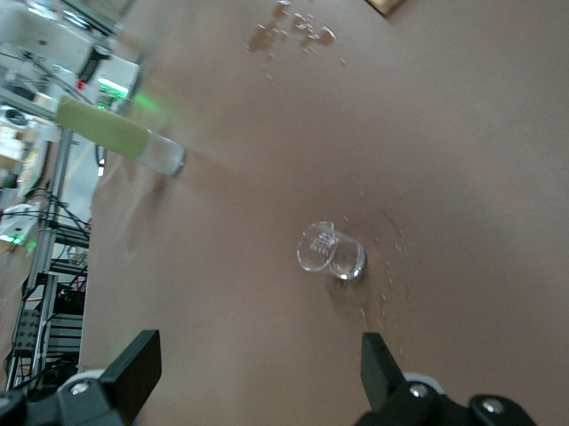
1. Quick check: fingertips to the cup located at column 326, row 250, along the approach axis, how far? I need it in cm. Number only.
23.2
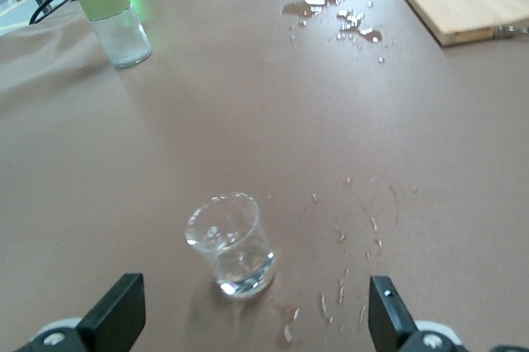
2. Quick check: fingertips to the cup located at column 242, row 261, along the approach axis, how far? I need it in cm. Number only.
8.1
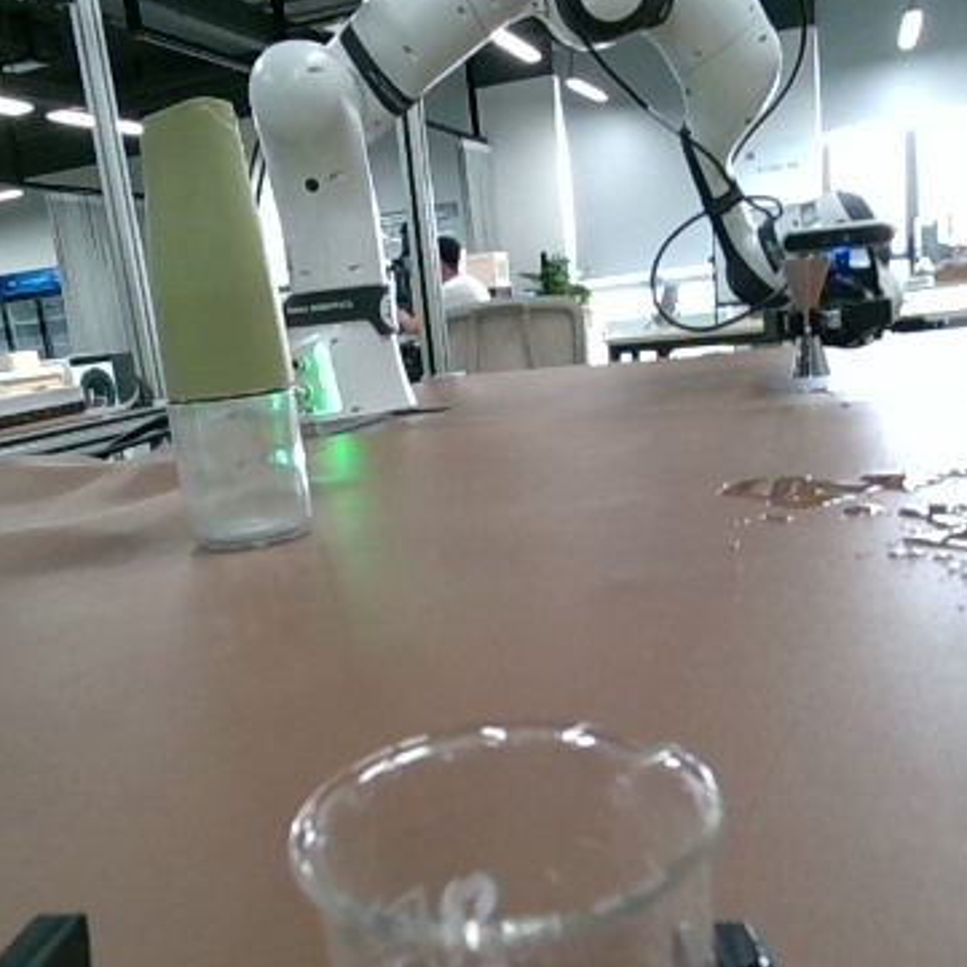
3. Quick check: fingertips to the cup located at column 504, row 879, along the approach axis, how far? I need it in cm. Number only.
1.5
